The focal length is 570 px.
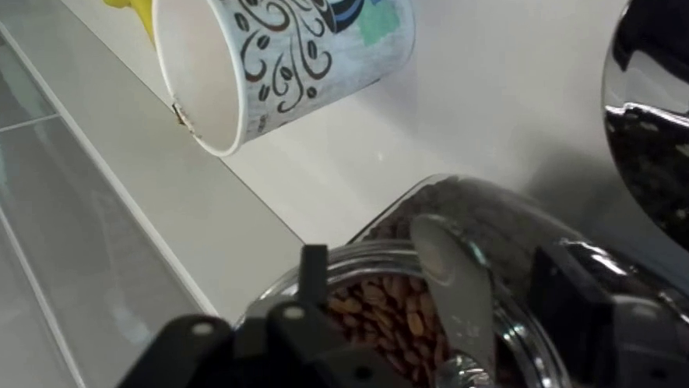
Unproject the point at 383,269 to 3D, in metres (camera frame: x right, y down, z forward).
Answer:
(0.013, 0.026, 0.195)

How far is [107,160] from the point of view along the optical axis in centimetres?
56.0

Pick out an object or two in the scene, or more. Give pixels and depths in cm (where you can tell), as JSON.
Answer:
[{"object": "silver metal spoon", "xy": [466, 317]}, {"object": "white paper cup", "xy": [304, 41], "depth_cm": 25.5}, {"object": "brown coffee beans", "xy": [377, 317], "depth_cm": 20.8}, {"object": "clear glass jar", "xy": [504, 223]}]

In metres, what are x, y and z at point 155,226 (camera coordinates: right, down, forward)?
(-0.163, 0.028, 0.485)

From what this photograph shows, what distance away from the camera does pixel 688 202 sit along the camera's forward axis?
21.2 centimetres

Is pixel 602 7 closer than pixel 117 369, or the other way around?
pixel 602 7

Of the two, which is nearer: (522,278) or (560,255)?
(560,255)

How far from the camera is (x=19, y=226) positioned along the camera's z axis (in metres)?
0.488

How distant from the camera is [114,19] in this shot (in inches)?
27.44

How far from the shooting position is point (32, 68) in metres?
0.709

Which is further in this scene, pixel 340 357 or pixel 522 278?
pixel 522 278

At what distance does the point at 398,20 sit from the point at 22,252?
0.368 meters

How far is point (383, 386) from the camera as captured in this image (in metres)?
0.090

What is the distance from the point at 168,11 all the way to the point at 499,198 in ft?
0.594

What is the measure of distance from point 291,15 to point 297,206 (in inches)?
9.35

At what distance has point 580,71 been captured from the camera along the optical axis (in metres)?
0.241

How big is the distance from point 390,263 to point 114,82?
59.1 cm

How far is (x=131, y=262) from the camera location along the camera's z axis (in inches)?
18.12
